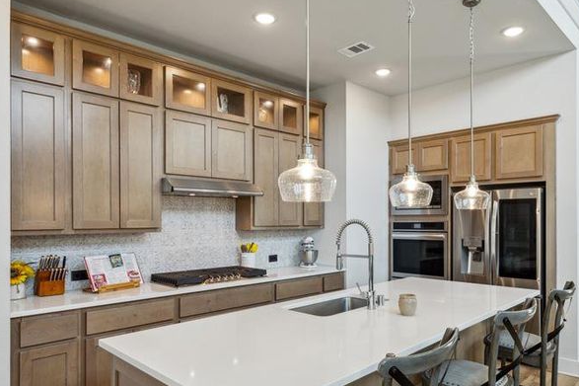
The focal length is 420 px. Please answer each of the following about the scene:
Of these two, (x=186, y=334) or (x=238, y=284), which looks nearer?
(x=186, y=334)

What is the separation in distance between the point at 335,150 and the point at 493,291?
237 cm

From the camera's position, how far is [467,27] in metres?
3.31

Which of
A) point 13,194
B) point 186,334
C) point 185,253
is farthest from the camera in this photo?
point 185,253

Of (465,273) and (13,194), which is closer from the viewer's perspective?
(13,194)

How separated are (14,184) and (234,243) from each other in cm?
199

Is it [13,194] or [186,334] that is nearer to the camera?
[186,334]

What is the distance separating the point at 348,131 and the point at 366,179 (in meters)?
0.59

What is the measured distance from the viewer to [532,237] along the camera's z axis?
380 cm

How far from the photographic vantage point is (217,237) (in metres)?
4.18

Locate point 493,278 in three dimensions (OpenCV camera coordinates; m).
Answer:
(2.02, 0.85, 3.98)

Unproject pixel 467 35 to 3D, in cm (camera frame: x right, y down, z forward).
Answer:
(145, -128, 344)

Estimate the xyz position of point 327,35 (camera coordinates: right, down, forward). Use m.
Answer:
(0.33, -1.28, 3.56)

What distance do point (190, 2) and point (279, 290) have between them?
93.9 inches

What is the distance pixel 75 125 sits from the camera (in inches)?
121

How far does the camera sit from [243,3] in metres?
3.10

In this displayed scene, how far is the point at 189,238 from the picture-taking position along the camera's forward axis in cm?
397

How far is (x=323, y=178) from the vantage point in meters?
1.94

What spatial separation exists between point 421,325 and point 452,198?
2.76 metres

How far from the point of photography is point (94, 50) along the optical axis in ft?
10.5

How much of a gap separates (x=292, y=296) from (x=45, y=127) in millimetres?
2341

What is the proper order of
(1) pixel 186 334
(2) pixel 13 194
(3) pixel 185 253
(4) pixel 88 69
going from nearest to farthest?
(1) pixel 186 334 < (2) pixel 13 194 < (4) pixel 88 69 < (3) pixel 185 253

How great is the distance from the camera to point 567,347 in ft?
11.7
